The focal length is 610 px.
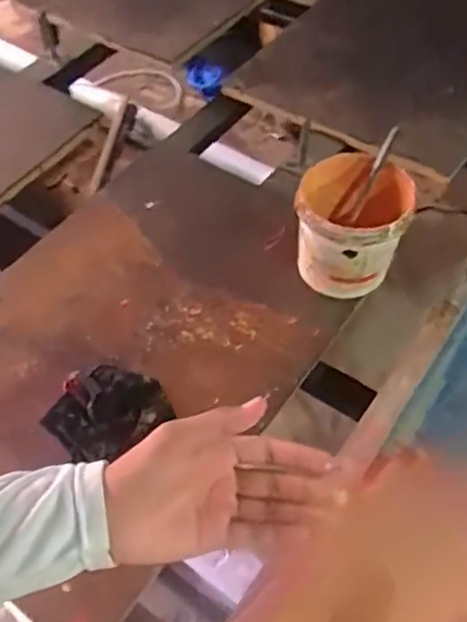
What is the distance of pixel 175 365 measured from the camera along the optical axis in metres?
0.752

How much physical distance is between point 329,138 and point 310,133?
32 millimetres

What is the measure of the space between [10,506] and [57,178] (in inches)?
84.04

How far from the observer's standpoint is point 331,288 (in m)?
0.765

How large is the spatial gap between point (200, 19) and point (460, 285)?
1.132m

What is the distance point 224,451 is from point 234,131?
2.353 meters

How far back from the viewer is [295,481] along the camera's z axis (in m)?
0.420

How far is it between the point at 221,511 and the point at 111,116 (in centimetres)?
224.3

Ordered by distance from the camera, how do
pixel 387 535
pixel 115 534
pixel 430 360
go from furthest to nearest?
pixel 430 360
pixel 387 535
pixel 115 534

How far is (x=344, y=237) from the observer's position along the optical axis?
2.232 feet

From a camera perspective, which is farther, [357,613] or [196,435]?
[357,613]

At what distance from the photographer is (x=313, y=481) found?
41.8 centimetres

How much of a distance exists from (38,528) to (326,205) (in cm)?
55.8

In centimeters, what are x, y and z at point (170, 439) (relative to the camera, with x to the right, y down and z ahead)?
(-3.9, 8.1, 38.1)

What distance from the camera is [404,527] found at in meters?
0.615

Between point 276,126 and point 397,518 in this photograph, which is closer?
point 397,518

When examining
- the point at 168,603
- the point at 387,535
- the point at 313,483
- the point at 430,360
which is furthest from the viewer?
the point at 168,603

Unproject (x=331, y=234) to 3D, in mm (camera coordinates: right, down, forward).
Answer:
(105, -83, 679)

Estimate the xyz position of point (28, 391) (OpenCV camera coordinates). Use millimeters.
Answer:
(-239, 94, 704)

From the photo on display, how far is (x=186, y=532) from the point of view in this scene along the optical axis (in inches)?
16.33

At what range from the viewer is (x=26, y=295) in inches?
30.24

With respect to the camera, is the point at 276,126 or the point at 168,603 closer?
the point at 168,603

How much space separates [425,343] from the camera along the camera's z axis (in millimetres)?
684
